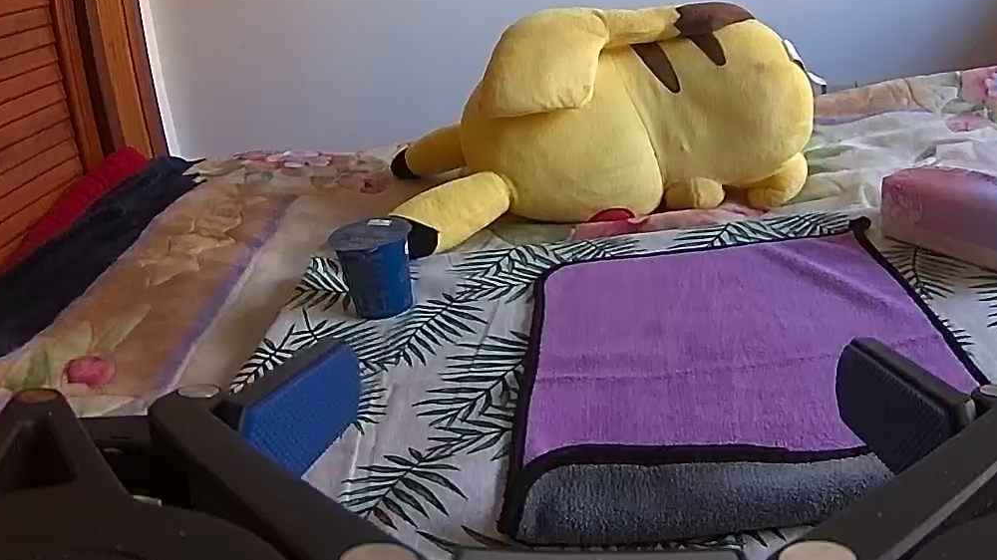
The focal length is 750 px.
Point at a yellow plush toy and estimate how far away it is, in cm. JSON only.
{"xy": [625, 121], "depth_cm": 74.9}
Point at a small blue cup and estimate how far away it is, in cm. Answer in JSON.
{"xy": [373, 270], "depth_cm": 54.4}
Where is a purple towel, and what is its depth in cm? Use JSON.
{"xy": [725, 339], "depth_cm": 48.5}
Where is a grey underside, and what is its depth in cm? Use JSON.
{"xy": [697, 510], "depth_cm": 31.7}
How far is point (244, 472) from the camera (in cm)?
7.2
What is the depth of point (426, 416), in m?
0.43
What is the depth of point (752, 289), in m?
0.55
